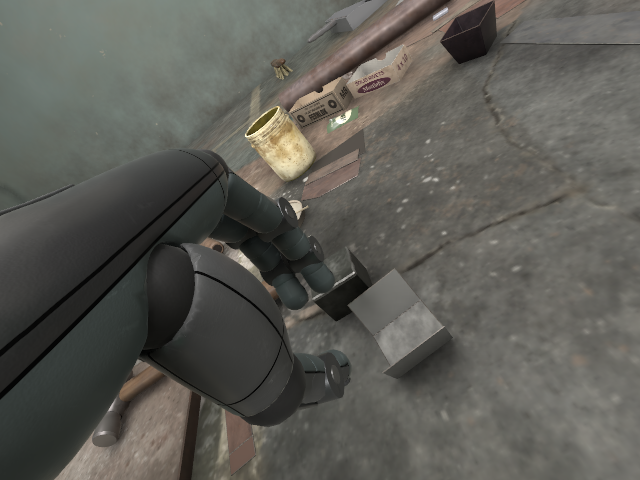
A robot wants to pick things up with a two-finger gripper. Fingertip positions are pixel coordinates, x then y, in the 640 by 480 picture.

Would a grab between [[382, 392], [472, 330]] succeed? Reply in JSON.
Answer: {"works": true}

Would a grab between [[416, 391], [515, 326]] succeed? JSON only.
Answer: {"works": false, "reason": "finger_hits_object"}

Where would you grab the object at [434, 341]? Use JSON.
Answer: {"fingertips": [[414, 345], [437, 379]]}

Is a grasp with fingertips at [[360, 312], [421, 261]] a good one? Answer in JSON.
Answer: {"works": false, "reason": "finger_hits_object"}

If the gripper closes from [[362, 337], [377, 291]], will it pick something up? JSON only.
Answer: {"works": false, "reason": "blocked"}

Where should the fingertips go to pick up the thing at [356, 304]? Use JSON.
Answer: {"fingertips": [[359, 329], [414, 280]]}

